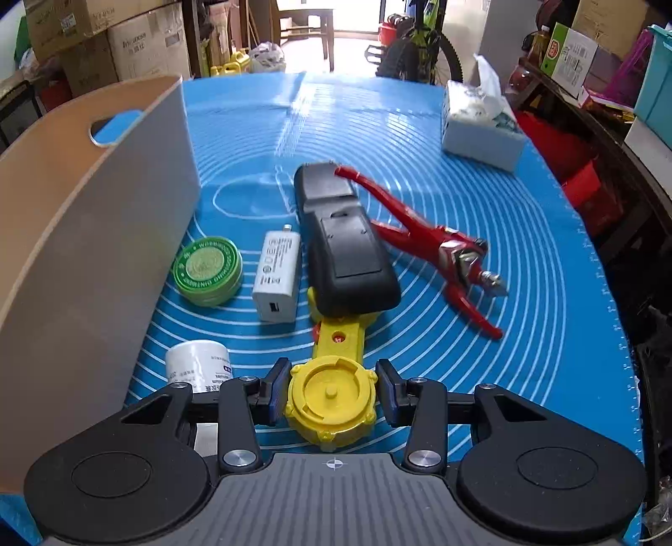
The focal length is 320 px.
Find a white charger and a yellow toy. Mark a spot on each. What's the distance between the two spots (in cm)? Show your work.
White charger: at (277, 273), depth ≈ 17.7 cm
Yellow toy: at (332, 403), depth ≈ 11.9 cm
Difference across the image ≈ 6.3 cm
Depth difference = 17.7 − 11.9 = 5.8 cm
Distance = √(difference across the image² + depth difference²) = √(6.3² + 5.8²) = 8.6 cm
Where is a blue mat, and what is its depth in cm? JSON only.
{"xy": [525, 294], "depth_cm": 21.5}
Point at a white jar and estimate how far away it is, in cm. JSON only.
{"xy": [197, 365], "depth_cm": 14.5}
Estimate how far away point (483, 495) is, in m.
0.043
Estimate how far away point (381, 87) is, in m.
0.410
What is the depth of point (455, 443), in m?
0.158
